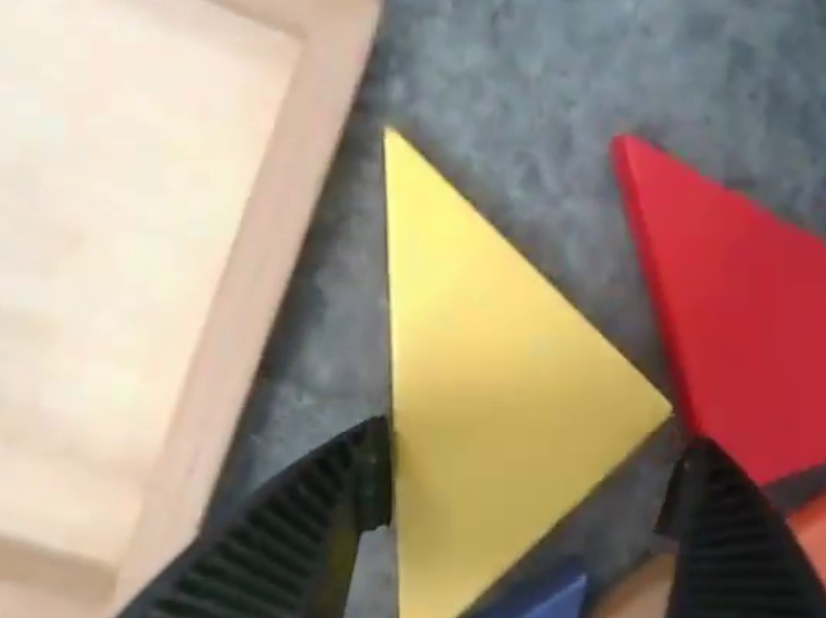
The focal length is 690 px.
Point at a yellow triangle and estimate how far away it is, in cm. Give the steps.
Pixel: (493, 426)
Edges: (393, 395), (654, 387)
Size in the image = √((654 − 393)² + (395 − 387)²) = 261 px
Real size ≈ 4.6 cm
Distance = focal length × real size ÷ size in the image = 690 × 4.6 ÷ 261 = 12.2 cm
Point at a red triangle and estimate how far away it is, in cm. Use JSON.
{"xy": [765, 334], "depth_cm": 12.3}
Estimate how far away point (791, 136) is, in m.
0.127
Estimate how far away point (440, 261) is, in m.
0.116
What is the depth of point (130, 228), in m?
0.119
